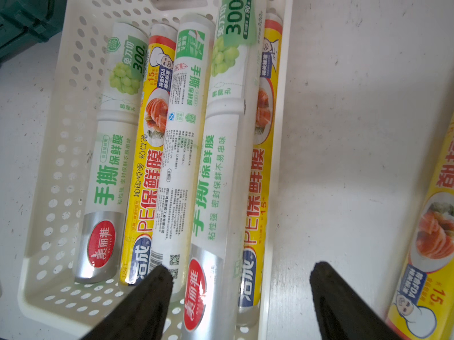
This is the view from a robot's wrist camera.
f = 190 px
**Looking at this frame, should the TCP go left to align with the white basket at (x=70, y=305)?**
Yes

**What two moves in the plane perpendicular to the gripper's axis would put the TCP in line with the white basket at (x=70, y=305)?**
Shift 175 millimeters to the left and 125 millimeters down.

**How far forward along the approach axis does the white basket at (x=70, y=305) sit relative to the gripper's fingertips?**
I'd say 57 millimeters.

